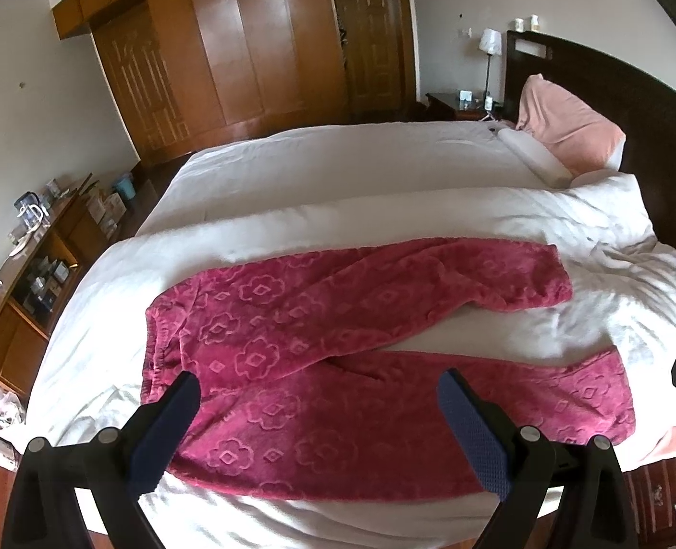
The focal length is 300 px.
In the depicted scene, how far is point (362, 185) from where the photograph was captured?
3.345ft

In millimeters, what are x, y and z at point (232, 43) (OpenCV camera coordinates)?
(-827, -1929, 1816)

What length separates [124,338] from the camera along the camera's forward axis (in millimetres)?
539

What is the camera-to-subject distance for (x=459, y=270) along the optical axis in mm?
538

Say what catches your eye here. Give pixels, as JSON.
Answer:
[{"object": "kettle", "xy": [30, 209]}, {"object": "white duvet", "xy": [611, 259]}, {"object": "pink pillow", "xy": [563, 120]}]

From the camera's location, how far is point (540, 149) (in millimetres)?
999

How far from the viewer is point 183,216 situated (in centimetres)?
100.2

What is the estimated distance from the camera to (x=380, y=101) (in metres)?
2.973

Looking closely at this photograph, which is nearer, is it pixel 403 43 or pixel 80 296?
pixel 80 296

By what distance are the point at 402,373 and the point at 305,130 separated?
141.6 cm

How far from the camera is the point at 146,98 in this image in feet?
7.805

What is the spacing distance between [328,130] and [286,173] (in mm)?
479

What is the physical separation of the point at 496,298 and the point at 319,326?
31.2cm

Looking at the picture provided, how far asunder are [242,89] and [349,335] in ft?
8.377

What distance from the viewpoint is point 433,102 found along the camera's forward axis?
1.739 metres

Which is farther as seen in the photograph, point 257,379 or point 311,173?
point 311,173

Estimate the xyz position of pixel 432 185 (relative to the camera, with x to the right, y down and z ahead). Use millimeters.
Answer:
(335, -314, 990)

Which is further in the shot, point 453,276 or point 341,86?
point 341,86
